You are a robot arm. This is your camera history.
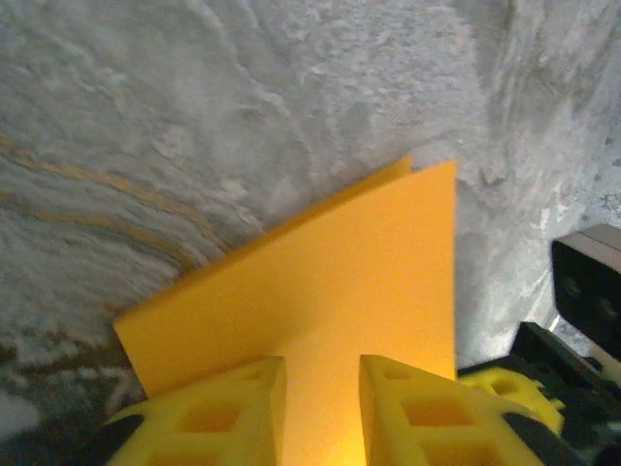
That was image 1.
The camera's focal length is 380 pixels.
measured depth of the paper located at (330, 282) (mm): 100
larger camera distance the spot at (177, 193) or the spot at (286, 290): spot at (286, 290)
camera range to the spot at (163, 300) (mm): 70
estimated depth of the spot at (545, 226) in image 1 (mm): 332
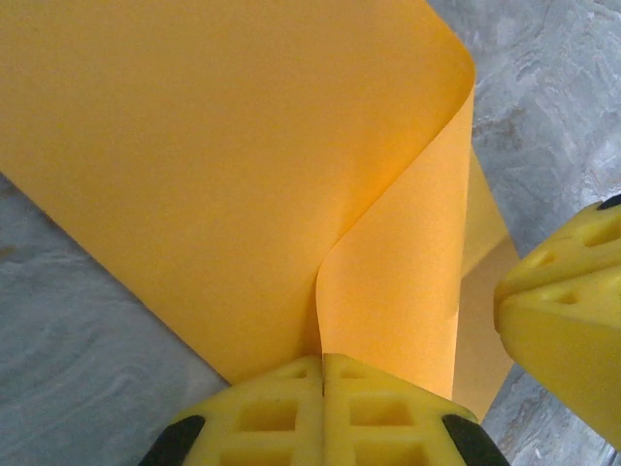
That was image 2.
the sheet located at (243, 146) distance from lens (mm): 80
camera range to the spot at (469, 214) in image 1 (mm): 181
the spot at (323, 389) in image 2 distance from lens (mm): 72
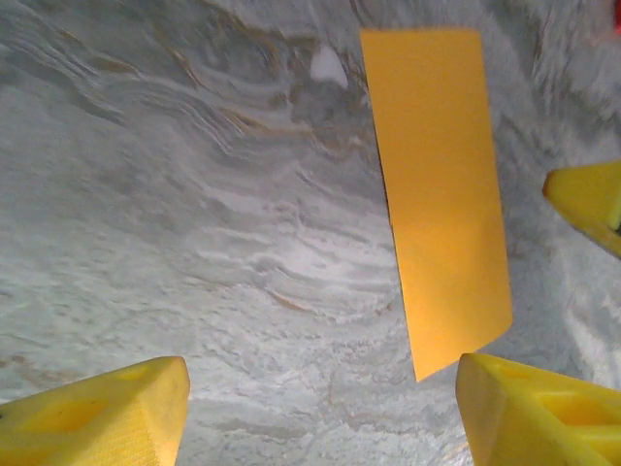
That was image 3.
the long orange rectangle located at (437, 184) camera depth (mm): 227
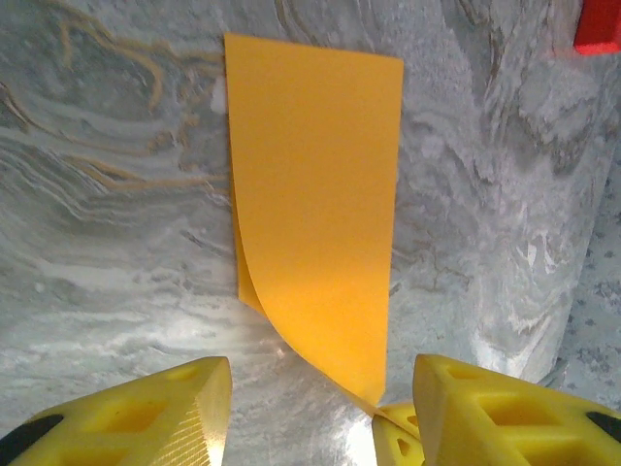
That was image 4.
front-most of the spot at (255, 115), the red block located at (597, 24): spot at (255, 115)
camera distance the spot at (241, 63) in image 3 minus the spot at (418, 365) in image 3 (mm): -69
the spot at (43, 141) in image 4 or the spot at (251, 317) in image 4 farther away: spot at (251, 317) in image 4
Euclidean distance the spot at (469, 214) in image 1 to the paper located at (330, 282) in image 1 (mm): 109
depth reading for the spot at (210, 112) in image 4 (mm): 134
